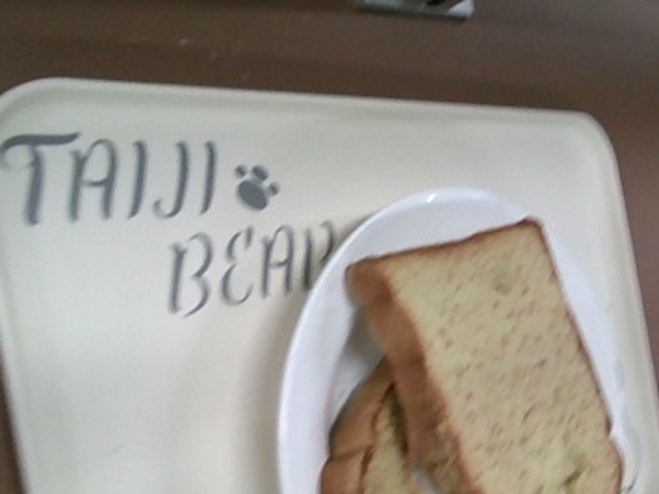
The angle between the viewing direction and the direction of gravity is 38 deg.
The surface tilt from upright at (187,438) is 89 deg.
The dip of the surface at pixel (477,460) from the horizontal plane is 9 deg.
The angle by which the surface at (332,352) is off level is 29 deg.
